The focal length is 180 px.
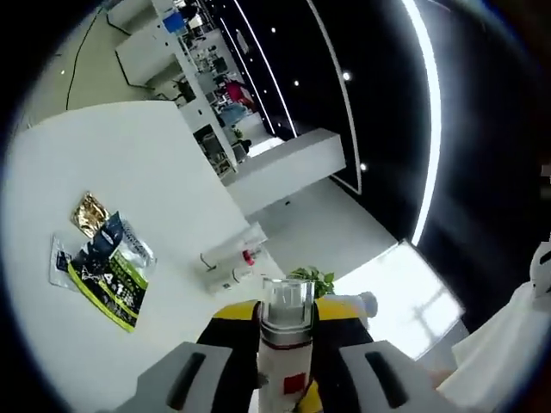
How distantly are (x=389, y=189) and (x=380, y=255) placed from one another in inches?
42.61

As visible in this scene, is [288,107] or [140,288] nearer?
[140,288]

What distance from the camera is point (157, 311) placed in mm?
201

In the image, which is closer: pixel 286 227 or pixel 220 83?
pixel 286 227

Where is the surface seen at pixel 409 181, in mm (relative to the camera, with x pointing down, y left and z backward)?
(-521, -1777, -2090)

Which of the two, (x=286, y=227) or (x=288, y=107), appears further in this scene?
(x=288, y=107)

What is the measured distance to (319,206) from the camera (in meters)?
3.59

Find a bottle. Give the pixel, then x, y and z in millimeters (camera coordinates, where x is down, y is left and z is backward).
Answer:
(286, 331), at (67, -2, -93)

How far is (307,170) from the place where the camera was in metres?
3.00

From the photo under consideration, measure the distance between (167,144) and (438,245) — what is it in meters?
3.10

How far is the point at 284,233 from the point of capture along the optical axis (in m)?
3.37

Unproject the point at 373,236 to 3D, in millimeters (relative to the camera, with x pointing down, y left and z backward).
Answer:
(305, -1496, -2775)

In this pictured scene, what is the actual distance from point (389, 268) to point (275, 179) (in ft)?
7.51

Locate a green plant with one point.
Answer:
(314, 280)

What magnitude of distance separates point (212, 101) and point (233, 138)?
1023 mm

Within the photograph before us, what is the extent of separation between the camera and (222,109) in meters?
3.43

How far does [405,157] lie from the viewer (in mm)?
1947

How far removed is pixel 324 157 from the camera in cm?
294.5

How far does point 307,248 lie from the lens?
3019mm

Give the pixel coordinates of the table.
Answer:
(120, 155)
